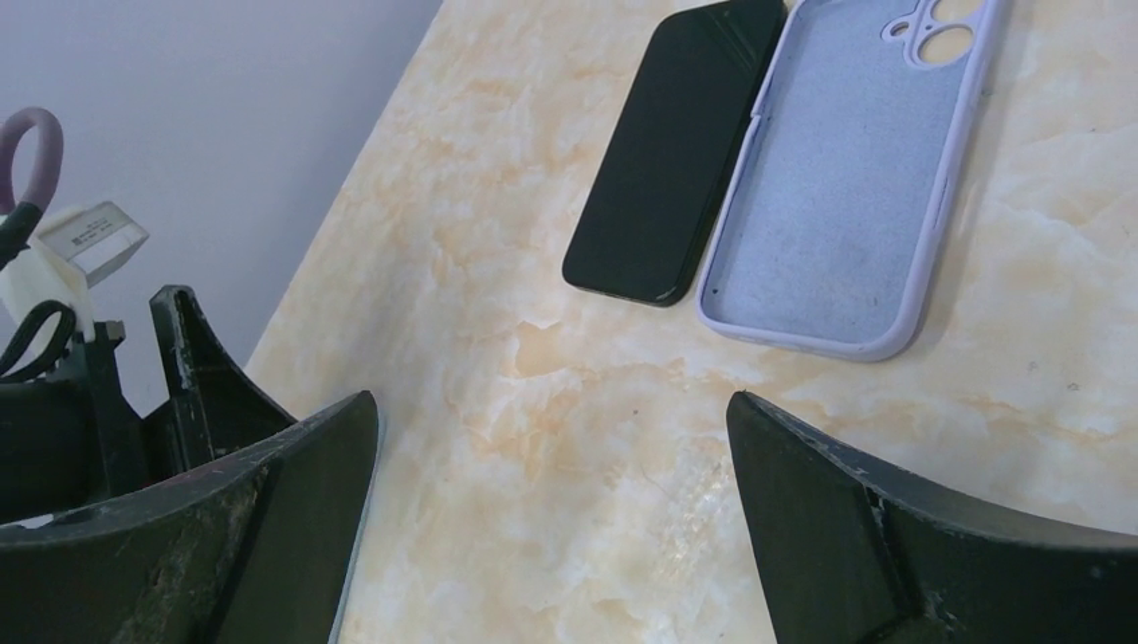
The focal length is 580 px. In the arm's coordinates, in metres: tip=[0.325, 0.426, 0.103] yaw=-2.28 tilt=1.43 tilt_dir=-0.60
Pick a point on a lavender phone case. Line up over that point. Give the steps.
Lavender phone case: pixel (835, 213)
Where the gripper would land: (705, 476)
Gap right in the picture ≈ 0.066 m
Gap up in the picture ≈ 0.080 m
Picture right, in the arm's axes = (cos(yaw), sin(yaw)) = (cos(-2.28), sin(-2.28)) = (-0.651, -0.759)
Picture up, in the arm's axes = (-sin(yaw), cos(yaw)) = (0.759, -0.651)
Move = gap right · picture right + gap up · picture up = 0.066 · (-0.651, -0.759) + 0.080 · (0.759, -0.651) = (0.018, -0.102) m
Goal = tip + move = (0.325, 0.426) + (0.018, -0.102) = (0.343, 0.324) m
Distance to move = √(0.018² + (-0.102)²) = 0.104 m
Lined up already (within 0.02 m)? 0.104 ≥ 0.02, so no
